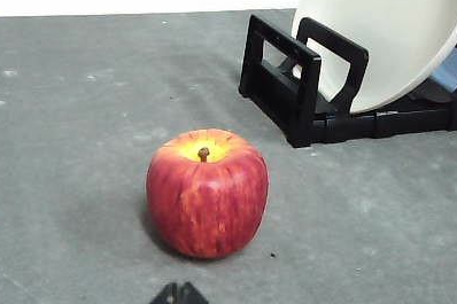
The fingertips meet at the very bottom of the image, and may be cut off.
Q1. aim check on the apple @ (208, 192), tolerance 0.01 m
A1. no

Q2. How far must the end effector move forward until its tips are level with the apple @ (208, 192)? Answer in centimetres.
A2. That'd be 14.5 cm.

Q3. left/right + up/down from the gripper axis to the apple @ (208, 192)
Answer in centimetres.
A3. It's 1.6 cm to the right and 2.4 cm down.

